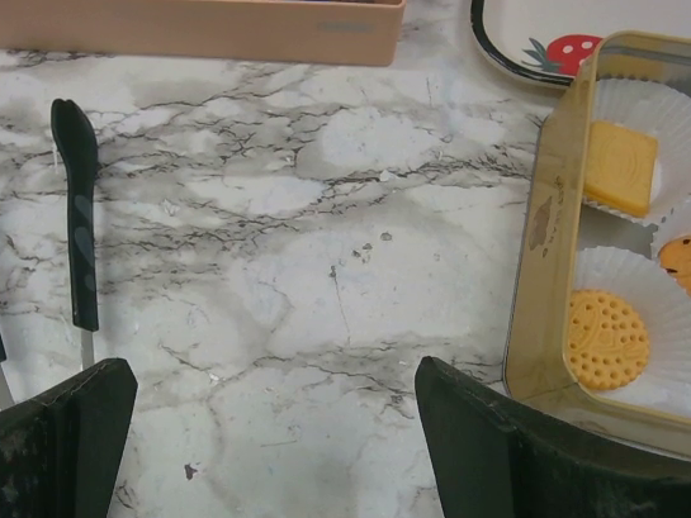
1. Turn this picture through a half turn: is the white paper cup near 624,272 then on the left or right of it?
left
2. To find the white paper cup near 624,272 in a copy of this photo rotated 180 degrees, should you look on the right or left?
left
